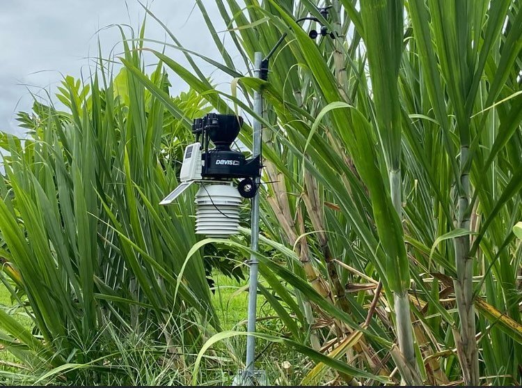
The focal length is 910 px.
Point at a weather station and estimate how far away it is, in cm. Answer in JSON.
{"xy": [224, 187], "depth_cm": 353.9}
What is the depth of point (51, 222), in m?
4.354
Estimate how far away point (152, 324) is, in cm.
455.5
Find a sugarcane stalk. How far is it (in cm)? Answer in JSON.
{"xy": [466, 281], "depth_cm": 277.1}
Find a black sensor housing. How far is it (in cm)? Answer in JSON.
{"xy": [222, 149], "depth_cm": 359.4}
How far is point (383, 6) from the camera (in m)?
2.532
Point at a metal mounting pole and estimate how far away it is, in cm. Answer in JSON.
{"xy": [253, 230], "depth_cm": 352.9}
